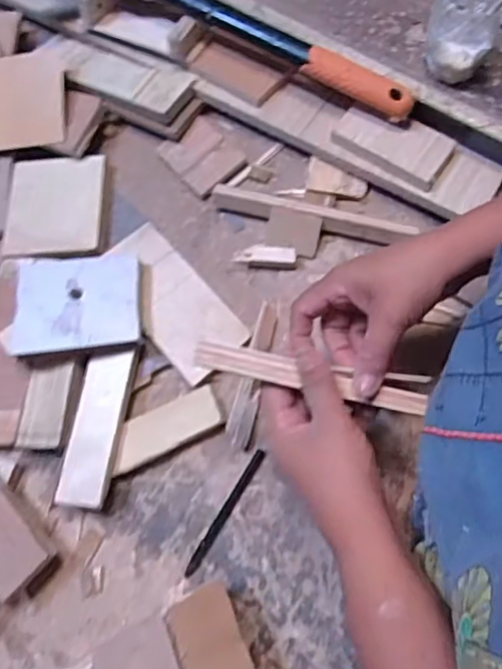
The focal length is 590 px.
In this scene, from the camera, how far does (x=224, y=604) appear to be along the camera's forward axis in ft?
1.537

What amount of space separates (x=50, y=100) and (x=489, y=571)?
559 millimetres

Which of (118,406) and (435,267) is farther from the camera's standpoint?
(118,406)

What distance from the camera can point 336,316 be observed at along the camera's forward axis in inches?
17.59

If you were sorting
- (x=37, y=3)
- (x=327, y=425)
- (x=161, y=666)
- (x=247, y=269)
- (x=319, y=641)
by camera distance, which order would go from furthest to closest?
(x=37, y=3) → (x=247, y=269) → (x=319, y=641) → (x=161, y=666) → (x=327, y=425)

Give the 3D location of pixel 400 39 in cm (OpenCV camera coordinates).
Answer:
(15.6, -31.1, 56.2)

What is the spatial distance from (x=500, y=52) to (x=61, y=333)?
0.495 m

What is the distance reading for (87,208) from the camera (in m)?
0.588

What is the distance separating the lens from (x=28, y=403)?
0.553m

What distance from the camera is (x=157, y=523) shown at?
539mm

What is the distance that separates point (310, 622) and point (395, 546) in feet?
0.617

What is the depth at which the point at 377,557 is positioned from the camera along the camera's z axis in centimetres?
34.7

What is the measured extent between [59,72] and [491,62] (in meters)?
0.446

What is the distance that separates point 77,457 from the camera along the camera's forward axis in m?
0.535

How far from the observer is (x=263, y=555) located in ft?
1.706

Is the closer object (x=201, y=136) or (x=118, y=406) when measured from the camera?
(x=118, y=406)

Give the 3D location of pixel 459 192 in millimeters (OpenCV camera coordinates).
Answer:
(197, -134, 526)

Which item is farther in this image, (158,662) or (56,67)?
(56,67)

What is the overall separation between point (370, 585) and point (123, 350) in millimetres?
281

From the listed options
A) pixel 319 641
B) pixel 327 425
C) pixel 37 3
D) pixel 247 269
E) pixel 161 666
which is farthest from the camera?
pixel 37 3

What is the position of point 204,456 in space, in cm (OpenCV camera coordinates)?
(-3.5, 9.6, 54.4)

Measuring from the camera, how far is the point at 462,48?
0.496m

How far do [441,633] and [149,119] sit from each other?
1.603ft
